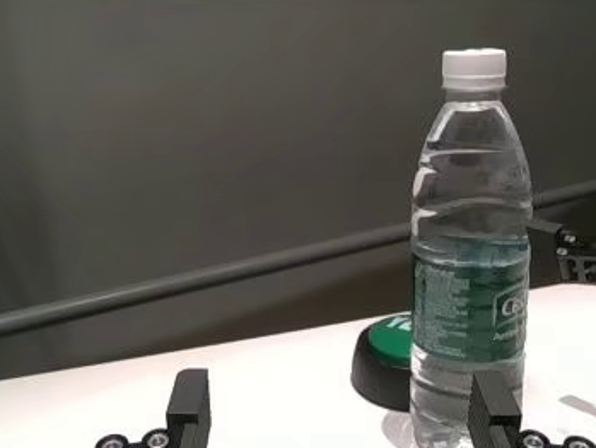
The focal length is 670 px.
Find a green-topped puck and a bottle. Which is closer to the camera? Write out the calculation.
Green-topped puck: at (381, 361), depth ≈ 42.8 cm
Bottle: at (472, 183), depth ≈ 32.6 cm
Compare the depths: 32.6 < 42.8
Closer: bottle
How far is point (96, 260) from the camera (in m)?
0.89
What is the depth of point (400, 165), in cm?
106.7
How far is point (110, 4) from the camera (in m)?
0.83
